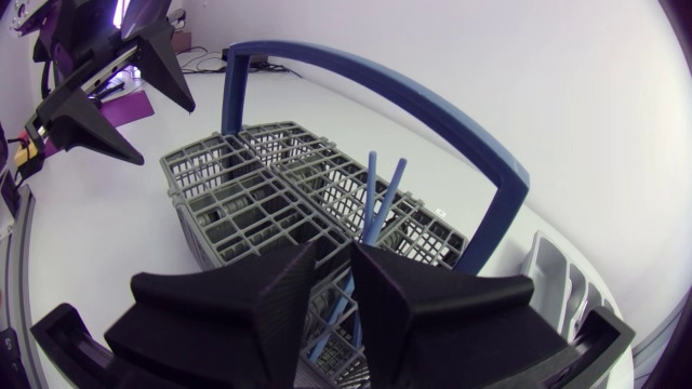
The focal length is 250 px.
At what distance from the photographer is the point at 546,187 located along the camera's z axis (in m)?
0.446

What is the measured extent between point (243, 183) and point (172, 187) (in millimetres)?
54

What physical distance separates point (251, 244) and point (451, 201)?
392 millimetres

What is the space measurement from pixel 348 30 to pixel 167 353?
83.3 centimetres

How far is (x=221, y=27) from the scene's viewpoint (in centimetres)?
118.6

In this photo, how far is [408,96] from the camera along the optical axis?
8.7 centimetres

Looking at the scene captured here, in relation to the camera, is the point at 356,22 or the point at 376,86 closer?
the point at 376,86

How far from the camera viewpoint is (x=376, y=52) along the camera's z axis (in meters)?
0.648

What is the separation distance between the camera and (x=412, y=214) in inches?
7.07

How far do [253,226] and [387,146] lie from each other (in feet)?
1.464

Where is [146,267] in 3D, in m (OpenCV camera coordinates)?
(-0.208, 0.094, 0.198)

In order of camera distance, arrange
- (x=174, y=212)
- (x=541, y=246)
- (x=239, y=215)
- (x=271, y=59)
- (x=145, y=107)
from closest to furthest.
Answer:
(x=239, y=215), (x=174, y=212), (x=541, y=246), (x=145, y=107), (x=271, y=59)

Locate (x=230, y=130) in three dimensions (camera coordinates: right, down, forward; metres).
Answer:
(-0.095, -0.047, 0.206)

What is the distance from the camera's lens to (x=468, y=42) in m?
0.468

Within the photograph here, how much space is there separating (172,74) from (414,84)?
17.6cm

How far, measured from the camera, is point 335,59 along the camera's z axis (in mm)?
103

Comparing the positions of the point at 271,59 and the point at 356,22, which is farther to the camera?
the point at 271,59

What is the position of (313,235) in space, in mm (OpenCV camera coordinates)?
(-14, 32, 148)

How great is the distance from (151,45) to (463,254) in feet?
0.807

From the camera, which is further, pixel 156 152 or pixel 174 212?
pixel 156 152

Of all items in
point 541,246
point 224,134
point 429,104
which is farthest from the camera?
point 541,246

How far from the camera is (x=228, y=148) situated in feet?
0.647

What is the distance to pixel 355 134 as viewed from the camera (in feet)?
1.820
